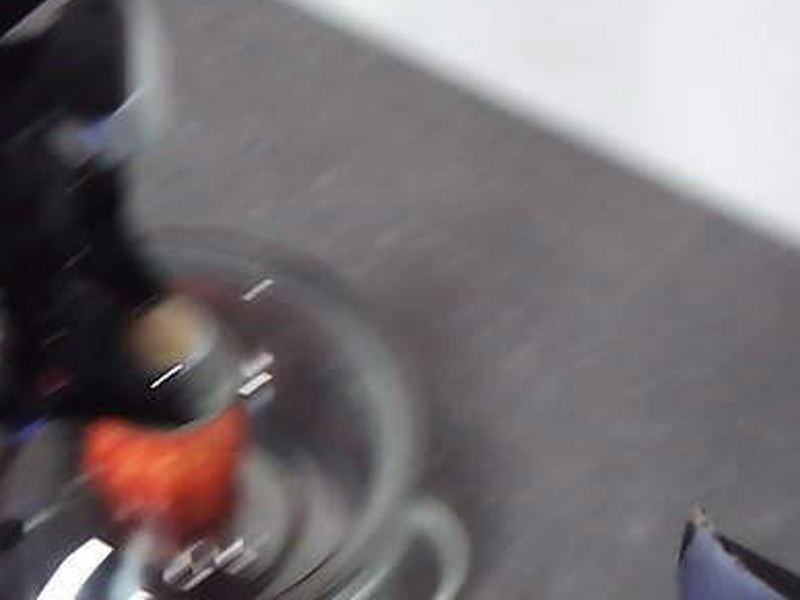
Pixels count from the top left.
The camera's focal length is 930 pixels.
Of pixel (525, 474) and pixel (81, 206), pixel (81, 206) is higher.
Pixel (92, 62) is 323 mm above the tabletop.
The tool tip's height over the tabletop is 380 mm.
